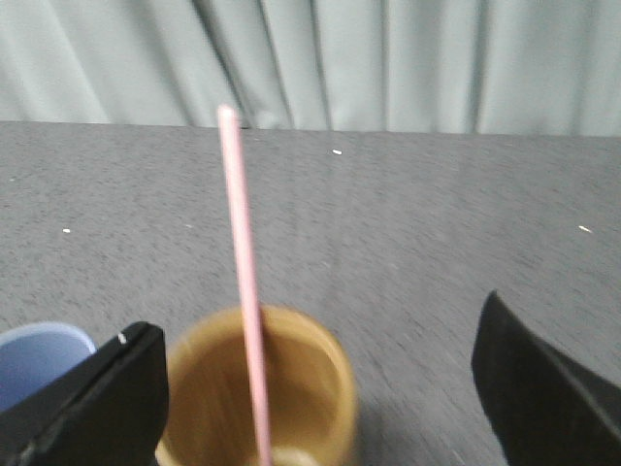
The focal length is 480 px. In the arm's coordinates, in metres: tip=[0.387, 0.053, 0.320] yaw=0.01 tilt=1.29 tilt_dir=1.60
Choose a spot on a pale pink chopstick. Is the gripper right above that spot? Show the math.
Pale pink chopstick: at (250, 301)
Spot straight below the gripper: below the image
Error right in the image ~ -0.028 m
Error up in the image ~ 0.053 m
Image right, in the arm's axes = (cos(yaw), sin(yaw)) = (cos(0.01), sin(0.01)) = (1.000, 0.010)
Image up, in the arm's axes = (-sin(yaw), cos(yaw)) = (-0.010, 1.000)
Move = error right * image right + error up * image up = -0.028 * (1.000, 0.010) + 0.053 * (-0.010, 1.000) = (-0.029, 0.053) m
New position = tip + move = (0.387, 0.053) + (-0.029, 0.053) = (0.358, 0.106) m
Length of the move = sqrt((-0.029)**2 + 0.053**2) = 0.060 m
Lined up (within 0.02 m)? 0.060 >= 0.02, so no
